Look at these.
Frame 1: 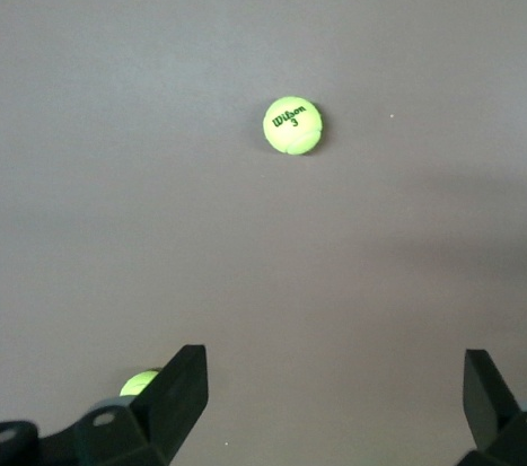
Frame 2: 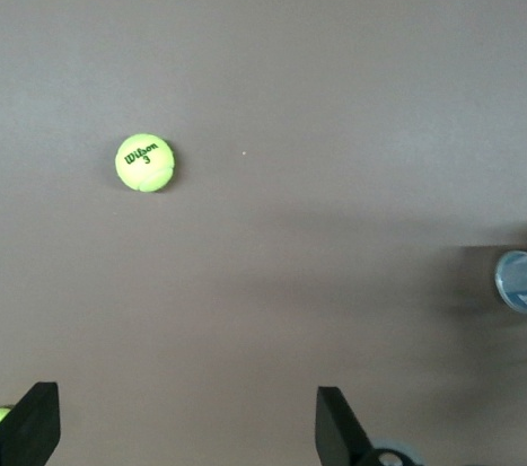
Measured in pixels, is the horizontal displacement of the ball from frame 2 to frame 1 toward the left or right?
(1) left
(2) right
(2)
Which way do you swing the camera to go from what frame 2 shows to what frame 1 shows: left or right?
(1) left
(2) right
(1)
